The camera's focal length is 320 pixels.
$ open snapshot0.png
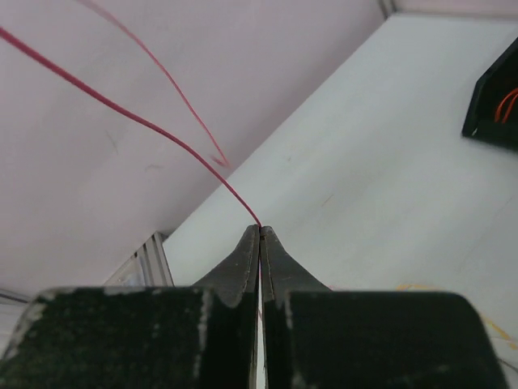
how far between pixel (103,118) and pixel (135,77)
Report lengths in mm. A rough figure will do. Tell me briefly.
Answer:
Estimated: 92 mm.
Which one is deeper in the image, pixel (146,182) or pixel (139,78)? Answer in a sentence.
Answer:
I'd go with pixel (146,182).
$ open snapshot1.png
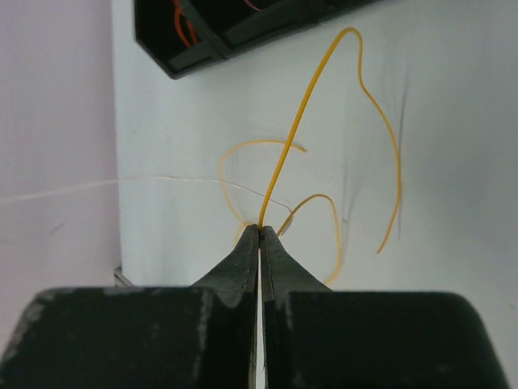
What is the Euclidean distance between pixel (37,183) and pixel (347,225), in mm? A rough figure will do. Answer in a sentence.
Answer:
I get 642 mm.
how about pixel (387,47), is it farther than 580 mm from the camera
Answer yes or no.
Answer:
no
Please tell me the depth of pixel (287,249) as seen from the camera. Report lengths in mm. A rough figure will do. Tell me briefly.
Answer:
Approximately 330 mm.
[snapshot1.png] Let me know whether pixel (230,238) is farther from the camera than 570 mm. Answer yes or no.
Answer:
no
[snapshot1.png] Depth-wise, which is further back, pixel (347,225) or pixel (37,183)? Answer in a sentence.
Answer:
It would be pixel (37,183).
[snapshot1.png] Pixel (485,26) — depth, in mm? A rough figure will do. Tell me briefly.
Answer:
Depth: 189 mm.
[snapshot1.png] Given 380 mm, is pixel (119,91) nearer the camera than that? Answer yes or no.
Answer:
no
